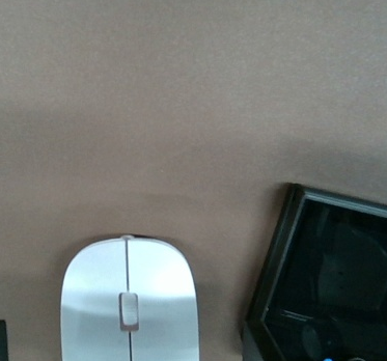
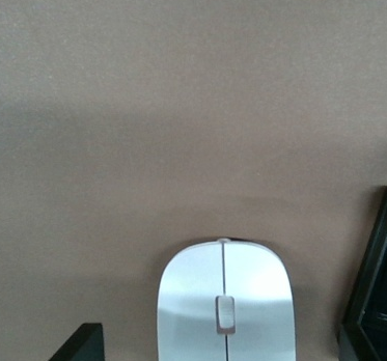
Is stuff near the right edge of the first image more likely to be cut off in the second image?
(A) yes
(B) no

(A)

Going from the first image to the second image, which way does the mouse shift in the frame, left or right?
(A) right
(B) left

(A)

